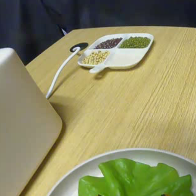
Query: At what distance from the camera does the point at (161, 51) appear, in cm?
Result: 43.1 centimeters
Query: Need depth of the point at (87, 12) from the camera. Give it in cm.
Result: 84.4 centimeters
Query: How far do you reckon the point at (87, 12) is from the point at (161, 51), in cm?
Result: 55.8 centimeters
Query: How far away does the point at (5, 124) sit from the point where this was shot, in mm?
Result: 217 millimeters
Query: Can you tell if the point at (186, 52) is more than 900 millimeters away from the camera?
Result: Nope
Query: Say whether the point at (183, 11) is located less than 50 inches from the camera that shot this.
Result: Yep
